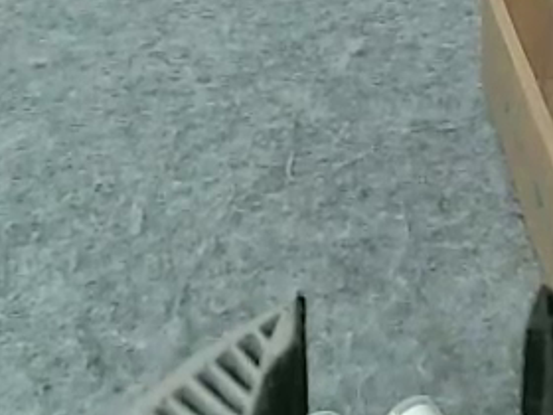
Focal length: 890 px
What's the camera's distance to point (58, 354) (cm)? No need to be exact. Around 34 centimetres.
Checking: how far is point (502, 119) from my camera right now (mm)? Around 363 millimetres.
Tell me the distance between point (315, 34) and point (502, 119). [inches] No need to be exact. Around 5 inches.
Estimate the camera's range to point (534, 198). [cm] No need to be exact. Around 32 centimetres.
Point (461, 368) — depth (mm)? Around 308 millimetres.
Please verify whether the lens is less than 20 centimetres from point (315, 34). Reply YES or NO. NO.
